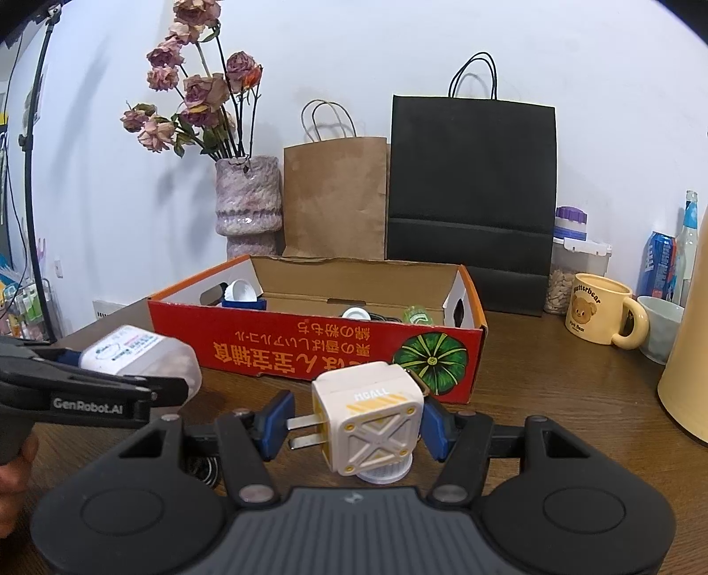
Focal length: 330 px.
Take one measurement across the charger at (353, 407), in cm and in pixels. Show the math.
True span ≈ 4.4 cm
Edge pixels: (346, 367), (366, 471)
Span in pixels = √((366 - 346)² + (471 - 367)²) = 106 px
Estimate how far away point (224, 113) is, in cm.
46.5
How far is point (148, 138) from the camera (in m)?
0.436
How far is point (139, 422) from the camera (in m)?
0.127
